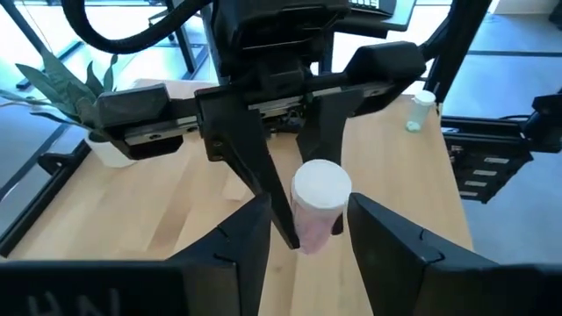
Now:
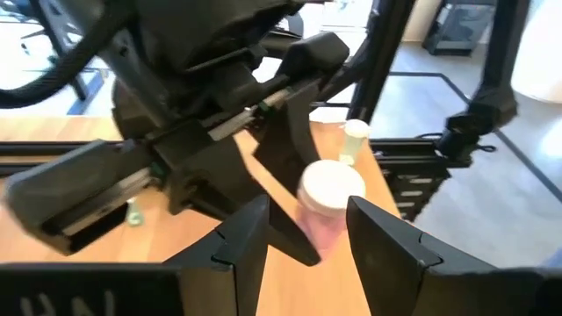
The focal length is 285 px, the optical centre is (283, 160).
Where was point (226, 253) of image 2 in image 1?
on the gripper
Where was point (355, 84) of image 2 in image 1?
[433, 60]
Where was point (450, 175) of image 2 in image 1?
[532, 159]
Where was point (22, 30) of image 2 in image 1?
[151, 11]
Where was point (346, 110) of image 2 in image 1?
[423, 83]
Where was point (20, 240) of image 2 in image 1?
[166, 164]
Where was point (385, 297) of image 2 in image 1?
on the gripper
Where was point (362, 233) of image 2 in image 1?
on the gripper
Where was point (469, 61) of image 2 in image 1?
out of view
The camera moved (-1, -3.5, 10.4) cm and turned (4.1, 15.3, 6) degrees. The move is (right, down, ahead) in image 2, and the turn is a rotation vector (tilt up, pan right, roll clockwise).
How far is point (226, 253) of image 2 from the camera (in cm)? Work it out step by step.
Same point in image 1: it moves with the camera, so can't triangulate
Depth by eye ≈ 6.3 cm
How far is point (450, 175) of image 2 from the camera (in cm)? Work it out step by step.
Same point in image 1: (532, 159)
Lens distortion: small
Without the rotation = (532, 159) rotated by (-4.1, -15.3, -6) degrees = (421, 160)
Parallax in x = 421 - 450 = -29 px
Pixels from centre = 421 - 283 = 138 px
Depth = (focal length * move right - pixels from centre * move ahead) / parallax = (285 * (-1) - 138 * 10.4) / (-29) = (-285 - 1435.2) / (-29) = -1720.2 / (-29) = 59.3 cm
